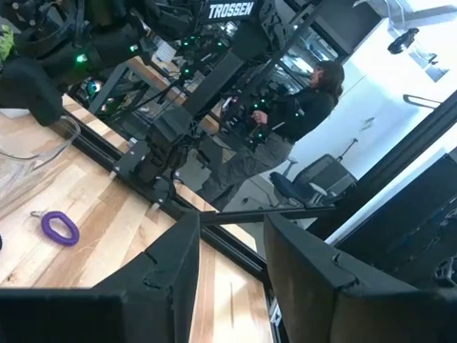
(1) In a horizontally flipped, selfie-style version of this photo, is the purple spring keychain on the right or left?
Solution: right
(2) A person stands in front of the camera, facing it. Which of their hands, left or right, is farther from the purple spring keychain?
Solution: left
